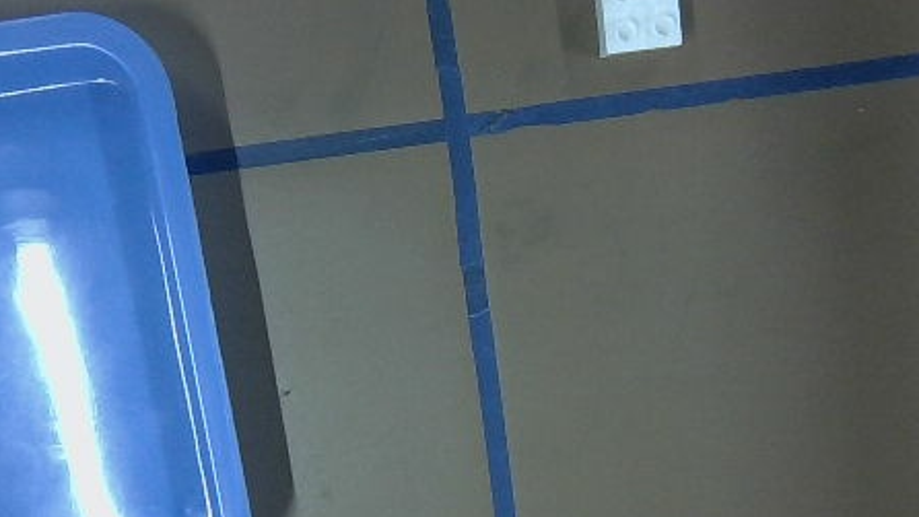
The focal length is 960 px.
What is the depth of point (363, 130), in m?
0.422
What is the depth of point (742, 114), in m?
0.422
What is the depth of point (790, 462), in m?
0.454
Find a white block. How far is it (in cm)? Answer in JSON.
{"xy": [637, 11], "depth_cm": 39.5}
